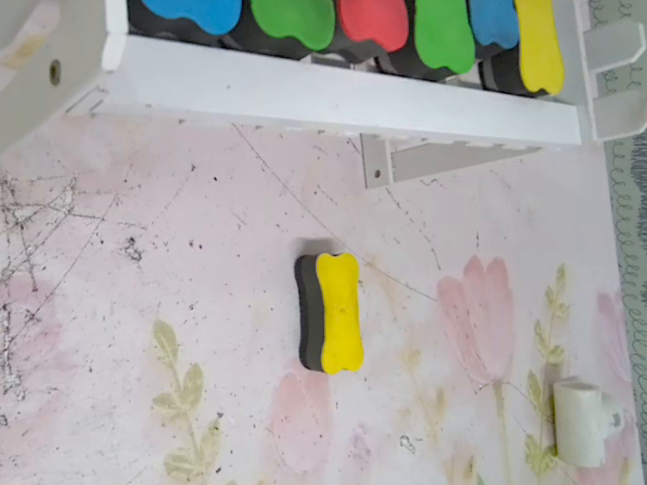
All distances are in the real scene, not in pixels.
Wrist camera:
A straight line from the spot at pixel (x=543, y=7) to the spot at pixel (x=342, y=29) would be 0.145 m long.
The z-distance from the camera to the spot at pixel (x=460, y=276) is 0.515 m.
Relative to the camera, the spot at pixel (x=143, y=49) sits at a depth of 0.161 m.
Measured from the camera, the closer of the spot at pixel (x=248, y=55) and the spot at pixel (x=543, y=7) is the spot at pixel (x=248, y=55).
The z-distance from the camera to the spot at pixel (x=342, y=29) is 0.211 m.
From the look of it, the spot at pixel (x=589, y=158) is 0.692 m from the camera.
